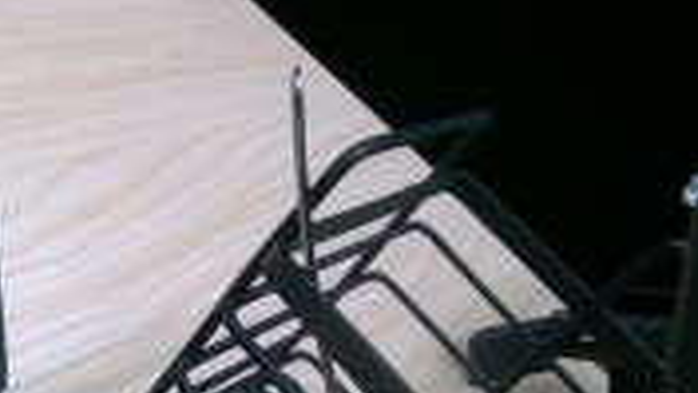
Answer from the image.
Tell me how far into the scene the spot at (541,387) sits, measured from the camera.
a. 79.8 centimetres b. 10.5 centimetres c. 40.6 centimetres d. 20.7 centimetres
Answer: c
If you measured straight from the spot at (541,387) to the spot at (228,65) with a ruler, what would you get?
a. 35.4 centimetres b. 15.3 centimetres c. 23.3 centimetres d. 53.9 centimetres
Answer: c
For this image, determine the depth of the spot at (228,65).
a. 25.3 centimetres b. 47.4 centimetres c. 88.7 centimetres
Answer: b
How far is the spot at (41,13) from me, looking through this camera?
a. 40.7 centimetres b. 27.0 centimetres
Answer: a
Of the two, the spot at (113,252) and the spot at (128,121), which one is farther back?
a. the spot at (128,121) b. the spot at (113,252)
Answer: a
Judging by depth only, is the spot at (101,196) nearer to the viewer than the spot at (85,343)?
a. Yes b. No
Answer: b
How far is the spot at (101,196) from the spot at (41,13)?
a. 7.2 centimetres b. 12.9 centimetres
Answer: b
Straight-line distance, the spot at (128,121) to the spot at (85,343)?
a. 13.6 centimetres b. 29.1 centimetres
Answer: a
